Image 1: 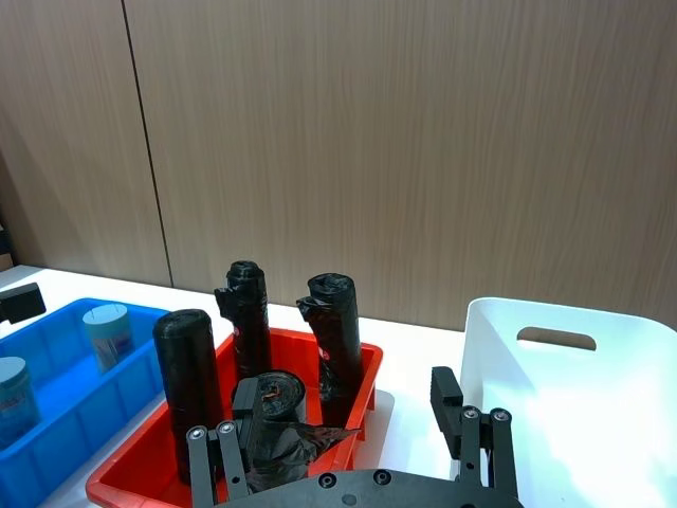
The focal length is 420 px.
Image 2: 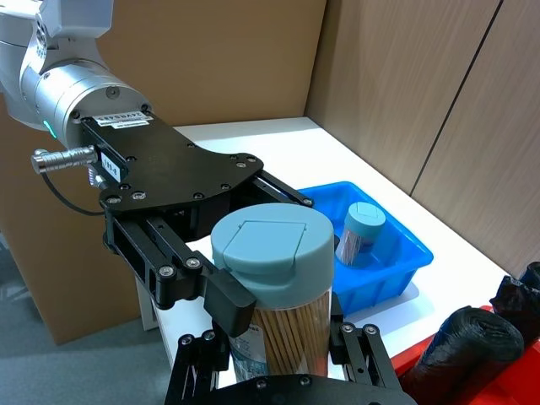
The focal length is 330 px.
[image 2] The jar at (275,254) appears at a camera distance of 11.9 cm.
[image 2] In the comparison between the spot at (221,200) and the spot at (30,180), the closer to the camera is the spot at (221,200).
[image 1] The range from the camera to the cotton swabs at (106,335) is 48.7 cm.
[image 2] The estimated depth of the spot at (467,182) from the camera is 54.0 cm.
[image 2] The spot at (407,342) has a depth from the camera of 38.5 cm.
